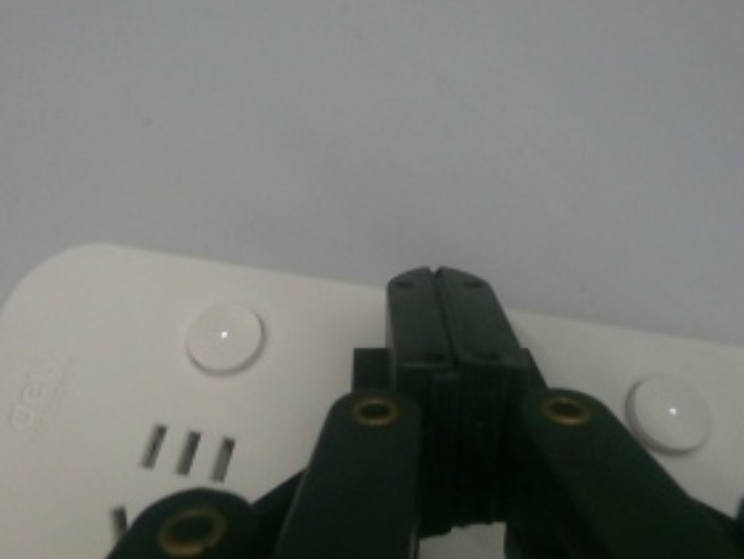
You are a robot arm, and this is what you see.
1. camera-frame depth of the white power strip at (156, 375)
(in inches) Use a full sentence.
The white power strip at (156, 375) has a depth from the camera of 4.2 in.
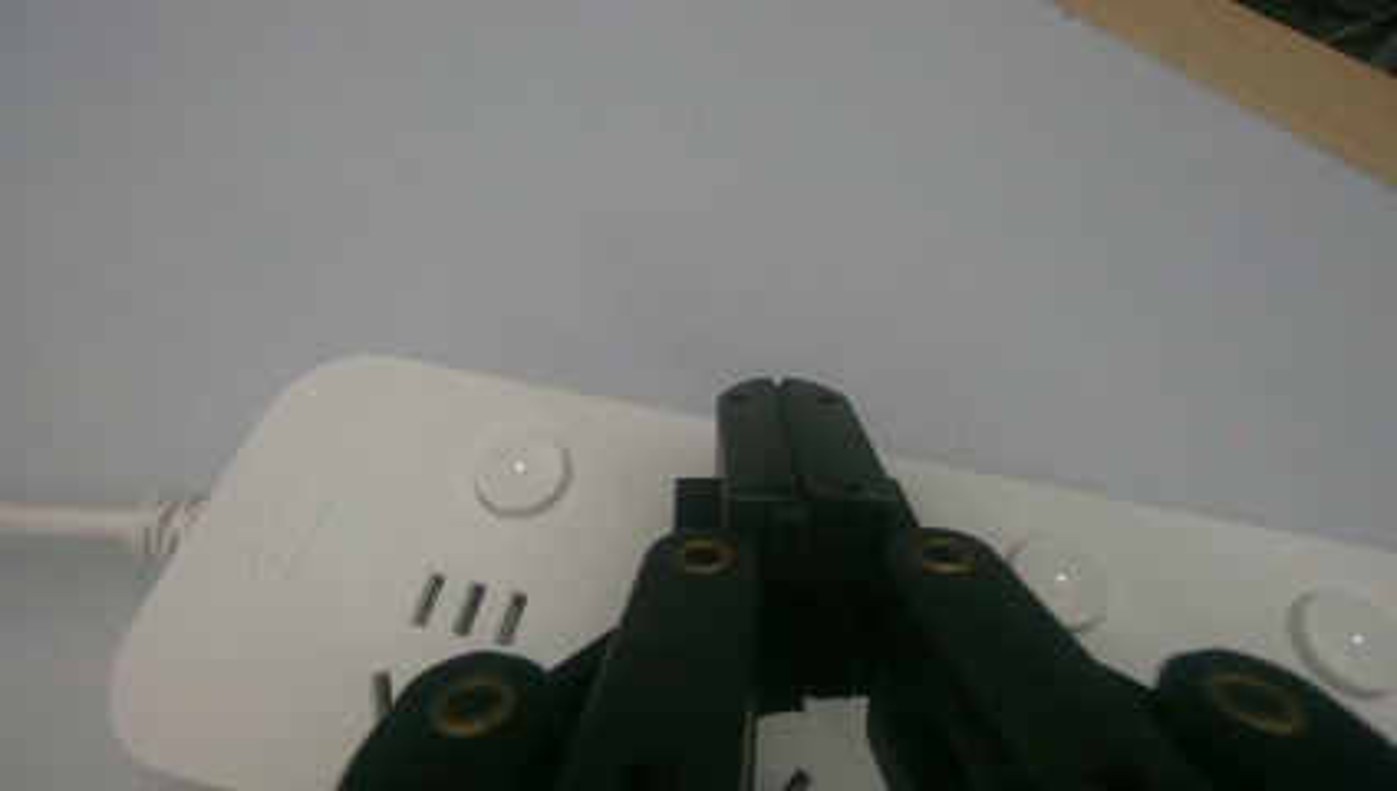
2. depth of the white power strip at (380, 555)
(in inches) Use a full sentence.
The white power strip at (380, 555) has a depth from the camera of 4.2 in.
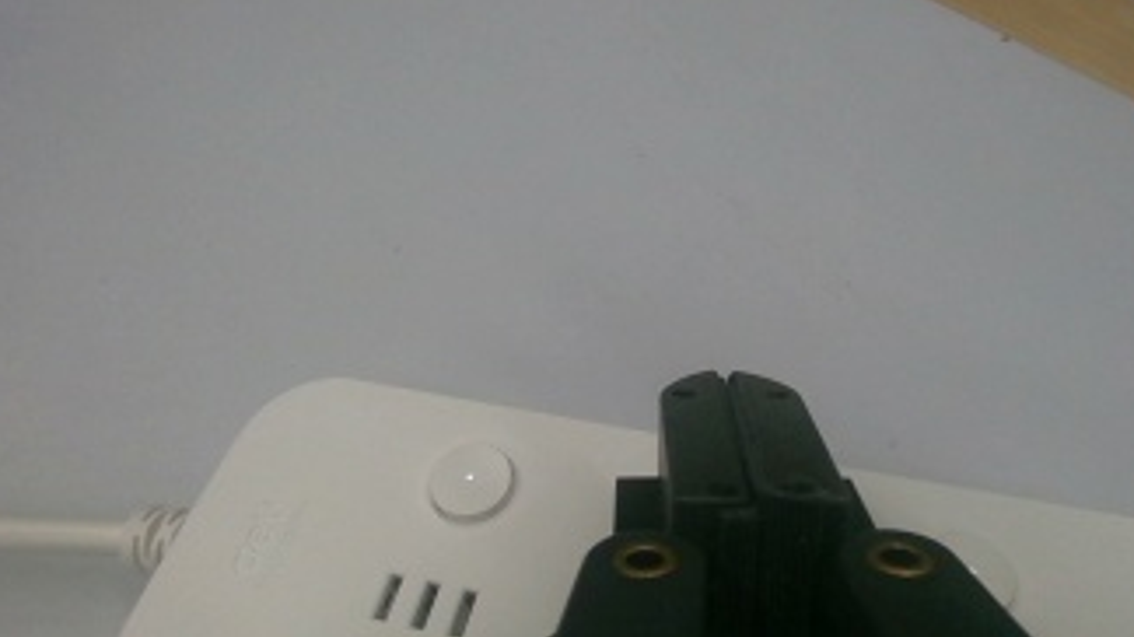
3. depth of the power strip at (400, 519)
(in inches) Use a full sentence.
The power strip at (400, 519) has a depth from the camera of 5.0 in.
